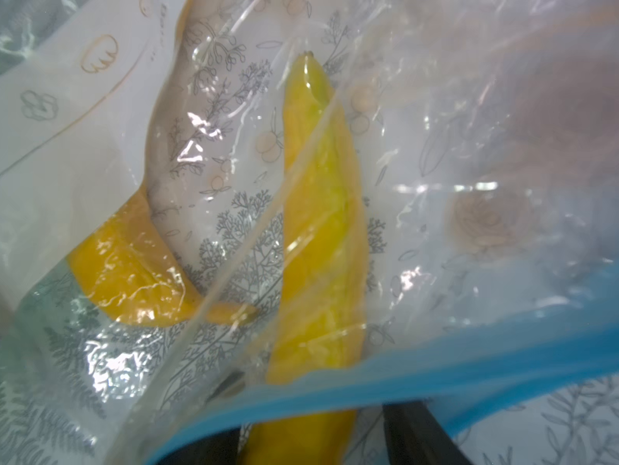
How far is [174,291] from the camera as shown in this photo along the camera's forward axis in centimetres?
12.1

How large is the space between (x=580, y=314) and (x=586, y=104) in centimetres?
6.9

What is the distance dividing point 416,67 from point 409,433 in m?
0.12

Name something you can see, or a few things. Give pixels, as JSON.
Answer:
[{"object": "banana", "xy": [320, 225]}]

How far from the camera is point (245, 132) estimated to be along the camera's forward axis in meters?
0.13

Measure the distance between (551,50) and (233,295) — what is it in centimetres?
15.6

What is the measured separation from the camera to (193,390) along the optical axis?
11.9 centimetres

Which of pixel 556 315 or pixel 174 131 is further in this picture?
pixel 174 131

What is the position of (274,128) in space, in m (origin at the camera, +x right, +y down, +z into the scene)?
(-0.017, -0.046, 0.123)

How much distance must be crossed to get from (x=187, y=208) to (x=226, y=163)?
0.03m

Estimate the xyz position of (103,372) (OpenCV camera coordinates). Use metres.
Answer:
(-0.106, 0.067, 0.133)

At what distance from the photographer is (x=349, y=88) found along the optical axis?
116 mm

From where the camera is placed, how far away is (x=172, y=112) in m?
0.14

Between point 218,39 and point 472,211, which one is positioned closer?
point 472,211

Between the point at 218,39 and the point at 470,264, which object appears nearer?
the point at 470,264

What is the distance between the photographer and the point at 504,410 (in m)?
0.09

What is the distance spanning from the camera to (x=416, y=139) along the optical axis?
10.6 cm

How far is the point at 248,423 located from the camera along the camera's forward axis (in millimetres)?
86
